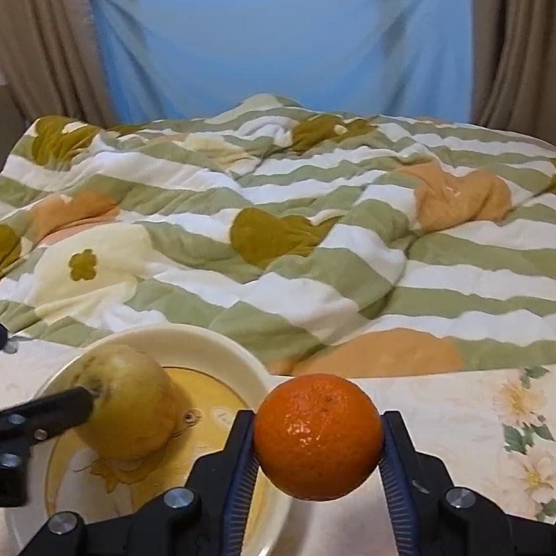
### If the tangerine located at [319, 435] got shoved toward the apple, would it move to the right from the camera's view?
no

### To push the apple off the nearer of the photo's left and right edges, which side of it do I poke, right or left?
right

### If a fog effect that thickens with distance were added to this image, which of the tangerine located at [319, 435] or the apple would look more washed out?
the apple

### If a background remover erased everything farther away than the nearer of the apple and the tangerine located at [319, 435], would the apple survive?
no

